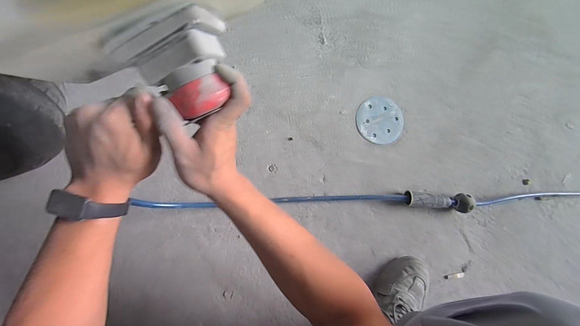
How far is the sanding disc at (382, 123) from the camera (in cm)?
61.7
